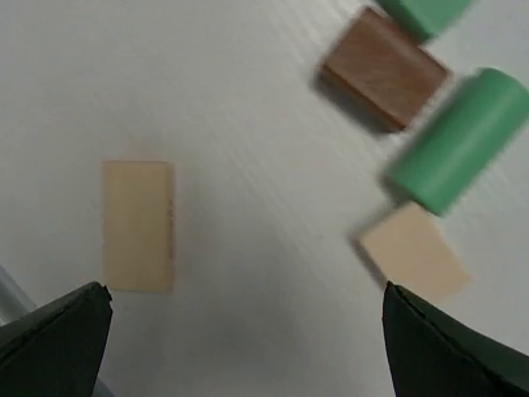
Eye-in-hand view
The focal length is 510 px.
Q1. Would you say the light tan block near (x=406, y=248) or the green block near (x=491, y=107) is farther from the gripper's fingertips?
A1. green block

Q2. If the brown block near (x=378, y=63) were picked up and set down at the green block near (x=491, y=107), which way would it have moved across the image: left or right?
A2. right

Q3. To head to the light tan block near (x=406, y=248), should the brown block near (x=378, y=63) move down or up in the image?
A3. down

